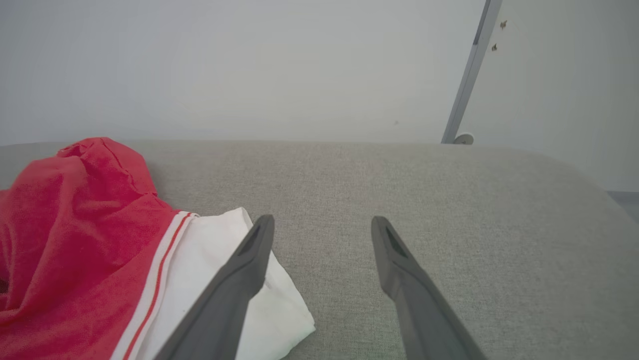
(1) Now find how far the surface at (450, 165) is from the surface at (426, 155).
Solution: Roughly 0.034 m in a straight line.
(2) Could you check if the surface at (450, 165) is closer to the camera than 0.8 m? Yes or no?
Solution: Yes
(3) How far into the scene is the surface at (136, 142), counting from the camera?
Solution: 0.408 m or so.
(4) Checking: how far is the surface at (56, 60) from my camera right now?
Solution: Approximately 0.441 m.
(5) What's the distance between the surface at (188, 189) and the surface at (56, 60)?
Solution: ~0.444 m
(6) How far back from the lens is the surface at (597, 112)?
Solution: That's 0.529 m.
(7) Depth reading at the surface at (426, 155)?
Solution: About 0.339 m.
